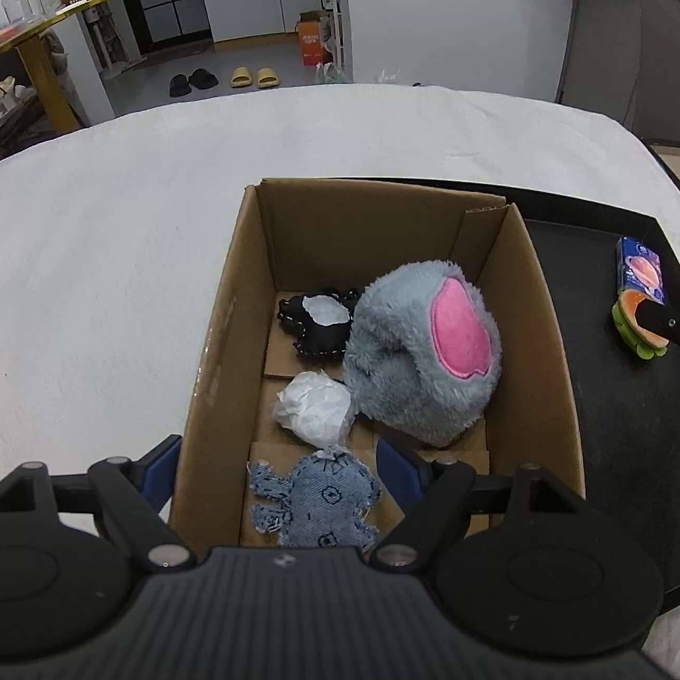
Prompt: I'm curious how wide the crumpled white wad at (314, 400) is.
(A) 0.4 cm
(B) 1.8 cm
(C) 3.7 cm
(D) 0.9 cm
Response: C

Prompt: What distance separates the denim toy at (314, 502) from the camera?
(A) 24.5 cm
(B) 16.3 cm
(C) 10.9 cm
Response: B

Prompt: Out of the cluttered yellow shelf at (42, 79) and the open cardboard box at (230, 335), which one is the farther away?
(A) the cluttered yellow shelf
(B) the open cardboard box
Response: A

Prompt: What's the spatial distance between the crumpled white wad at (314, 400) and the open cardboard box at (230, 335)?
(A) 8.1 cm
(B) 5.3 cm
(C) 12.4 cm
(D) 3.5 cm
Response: B

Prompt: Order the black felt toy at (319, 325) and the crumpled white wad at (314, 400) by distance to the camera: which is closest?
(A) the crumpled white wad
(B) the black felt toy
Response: A

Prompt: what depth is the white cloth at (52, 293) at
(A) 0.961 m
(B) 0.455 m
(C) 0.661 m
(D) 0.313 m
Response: D

